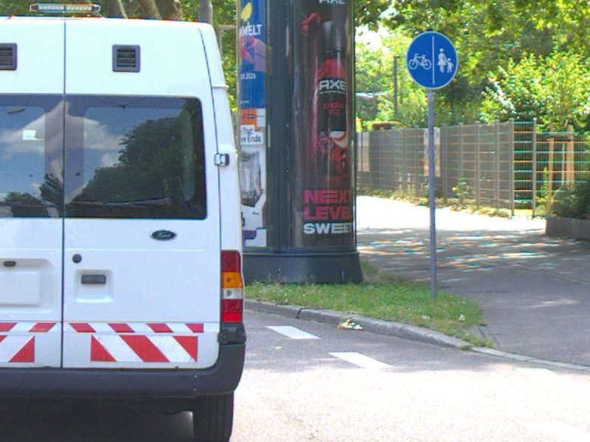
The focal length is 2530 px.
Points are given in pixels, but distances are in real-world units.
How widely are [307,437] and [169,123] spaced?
6.75 ft

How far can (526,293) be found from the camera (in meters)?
29.4

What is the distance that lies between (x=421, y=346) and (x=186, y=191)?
291 inches

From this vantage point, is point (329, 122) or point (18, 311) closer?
point (18, 311)

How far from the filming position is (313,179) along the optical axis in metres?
31.1

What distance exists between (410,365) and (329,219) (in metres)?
10.4

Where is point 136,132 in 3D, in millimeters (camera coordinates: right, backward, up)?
(-957, -15205, 534)

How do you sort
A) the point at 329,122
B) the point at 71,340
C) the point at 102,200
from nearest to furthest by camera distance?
the point at 71,340 < the point at 102,200 < the point at 329,122

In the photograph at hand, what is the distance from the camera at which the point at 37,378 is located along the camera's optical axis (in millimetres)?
12535

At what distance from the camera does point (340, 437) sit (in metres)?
15.0

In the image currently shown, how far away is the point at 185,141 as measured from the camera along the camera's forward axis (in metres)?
15.3

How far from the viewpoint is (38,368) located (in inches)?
493

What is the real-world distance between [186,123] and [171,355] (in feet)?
9.30

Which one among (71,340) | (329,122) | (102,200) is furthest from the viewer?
(329,122)

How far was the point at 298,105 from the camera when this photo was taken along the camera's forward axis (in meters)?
31.0

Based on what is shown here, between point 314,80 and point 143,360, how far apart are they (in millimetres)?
18545

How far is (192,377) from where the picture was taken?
12640 millimetres

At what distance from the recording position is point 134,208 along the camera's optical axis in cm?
1519

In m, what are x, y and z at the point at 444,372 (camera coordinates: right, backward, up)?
(1.17, -19.93, -1.18)

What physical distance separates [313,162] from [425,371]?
36.2ft

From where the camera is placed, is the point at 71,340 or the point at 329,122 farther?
the point at 329,122

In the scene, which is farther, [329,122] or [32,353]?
[329,122]

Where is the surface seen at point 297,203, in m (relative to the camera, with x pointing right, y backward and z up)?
(0.03, -31.11, 0.21)
